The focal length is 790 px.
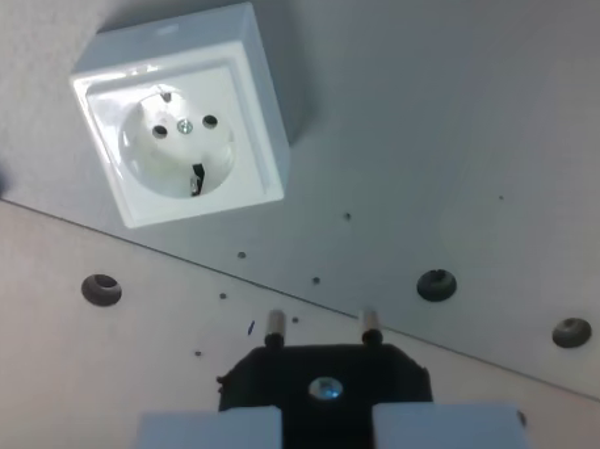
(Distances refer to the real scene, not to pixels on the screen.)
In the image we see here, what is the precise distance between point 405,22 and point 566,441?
0.767 feet

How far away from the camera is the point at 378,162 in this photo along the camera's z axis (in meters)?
0.333

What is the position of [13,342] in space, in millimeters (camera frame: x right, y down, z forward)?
(-135, 55, 383)

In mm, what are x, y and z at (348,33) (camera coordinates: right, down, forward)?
(18, -73, 307)

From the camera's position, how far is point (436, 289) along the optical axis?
365 millimetres

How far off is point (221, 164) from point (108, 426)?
18.3 cm

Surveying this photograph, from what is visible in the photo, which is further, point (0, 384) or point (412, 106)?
point (0, 384)

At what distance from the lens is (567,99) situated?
31.9cm

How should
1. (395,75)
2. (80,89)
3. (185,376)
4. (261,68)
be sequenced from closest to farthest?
(80,89) → (261,68) → (395,75) → (185,376)

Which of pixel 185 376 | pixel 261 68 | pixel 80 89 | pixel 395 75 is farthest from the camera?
pixel 185 376

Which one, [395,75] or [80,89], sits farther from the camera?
[395,75]

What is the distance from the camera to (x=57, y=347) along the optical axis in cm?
38.4

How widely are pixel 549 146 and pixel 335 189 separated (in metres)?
0.090

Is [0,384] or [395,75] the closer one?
[395,75]

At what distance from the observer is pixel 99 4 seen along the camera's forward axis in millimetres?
303

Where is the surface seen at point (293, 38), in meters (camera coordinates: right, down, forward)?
(-0.003, -0.071, 0.308)

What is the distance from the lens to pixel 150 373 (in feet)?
1.282

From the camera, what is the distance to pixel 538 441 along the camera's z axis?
16.13 inches

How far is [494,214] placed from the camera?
1.132ft

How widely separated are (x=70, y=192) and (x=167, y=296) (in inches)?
2.54

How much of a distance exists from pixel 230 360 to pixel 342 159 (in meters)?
0.118

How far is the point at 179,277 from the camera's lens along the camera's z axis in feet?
1.191

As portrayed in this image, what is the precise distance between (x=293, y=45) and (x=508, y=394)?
0.666ft
